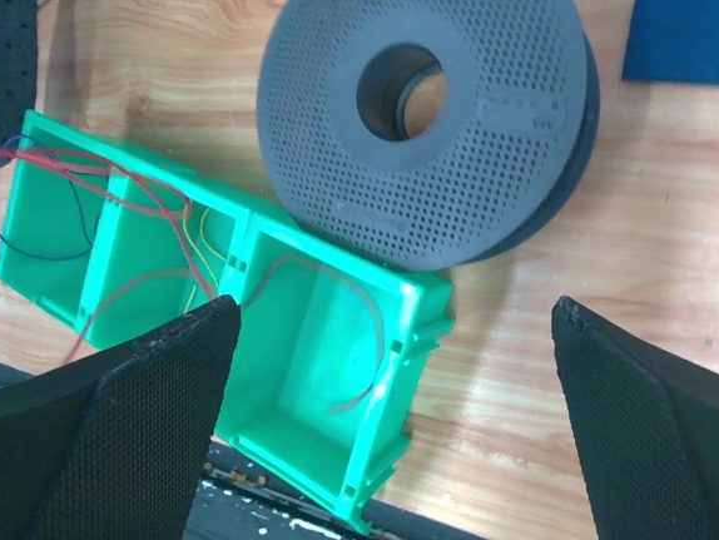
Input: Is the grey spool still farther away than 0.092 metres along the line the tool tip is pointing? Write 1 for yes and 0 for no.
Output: 1
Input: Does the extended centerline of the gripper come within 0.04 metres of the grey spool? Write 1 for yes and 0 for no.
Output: 1
